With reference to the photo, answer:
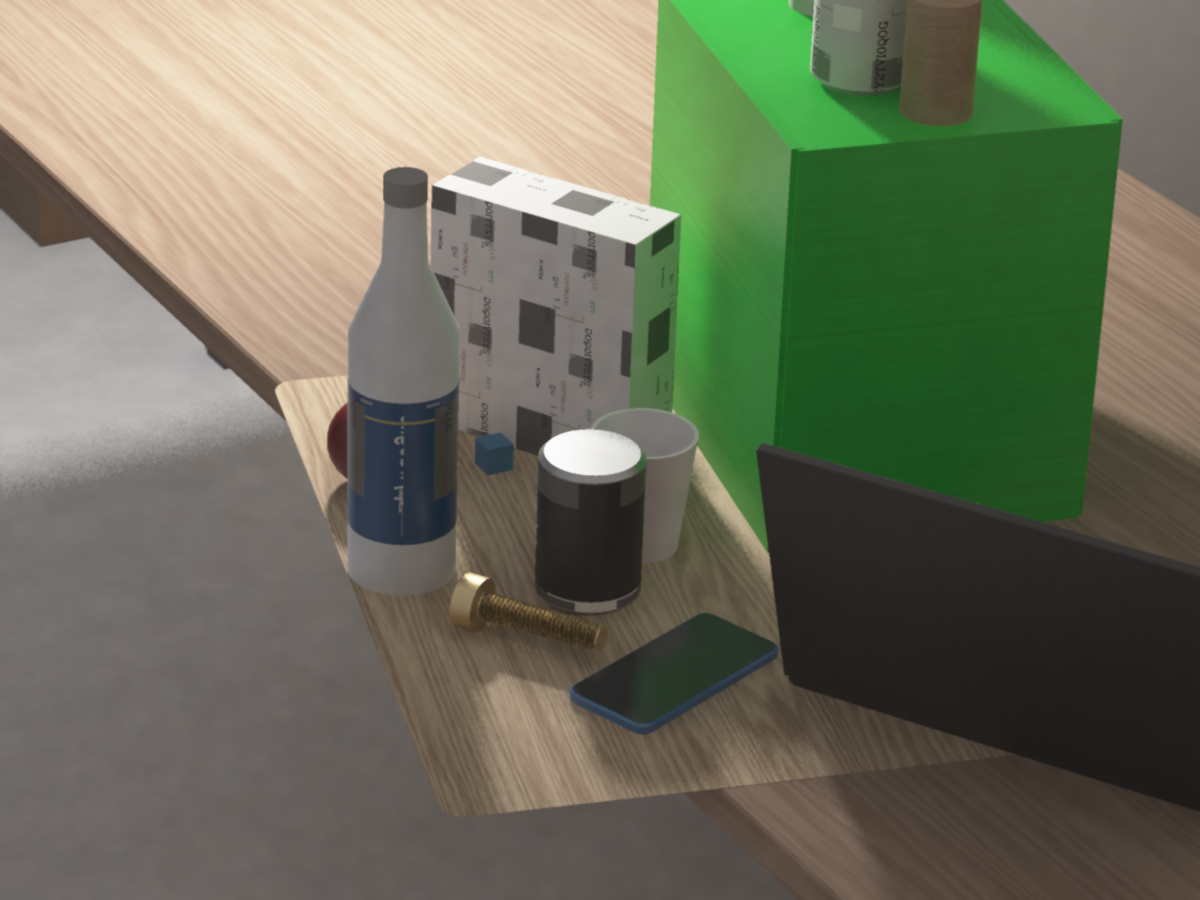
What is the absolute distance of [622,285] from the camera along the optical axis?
2841 millimetres

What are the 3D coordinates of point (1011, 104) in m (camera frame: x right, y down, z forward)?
(0.286, -0.240, 2.765)

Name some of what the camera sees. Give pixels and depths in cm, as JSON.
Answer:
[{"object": "laptop", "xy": [986, 624], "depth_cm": 253.0}, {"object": "box", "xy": [554, 300], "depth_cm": 288.0}]

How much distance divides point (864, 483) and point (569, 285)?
439mm

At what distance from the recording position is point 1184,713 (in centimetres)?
249.3

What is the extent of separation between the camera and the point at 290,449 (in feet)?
15.269

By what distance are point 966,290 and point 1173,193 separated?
2.177ft

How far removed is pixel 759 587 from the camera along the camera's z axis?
9.142ft

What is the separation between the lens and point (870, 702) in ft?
8.674

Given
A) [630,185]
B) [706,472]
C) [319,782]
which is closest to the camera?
[706,472]

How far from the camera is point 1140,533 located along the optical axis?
9.428ft

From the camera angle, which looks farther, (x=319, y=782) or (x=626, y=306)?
(x=319, y=782)

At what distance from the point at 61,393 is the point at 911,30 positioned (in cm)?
223.3

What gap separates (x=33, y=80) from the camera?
3538 mm

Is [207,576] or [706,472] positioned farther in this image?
[207,576]

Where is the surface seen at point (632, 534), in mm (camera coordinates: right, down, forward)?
(22, 58, 2726)

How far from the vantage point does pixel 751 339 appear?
110.76 inches

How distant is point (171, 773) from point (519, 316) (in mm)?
1266
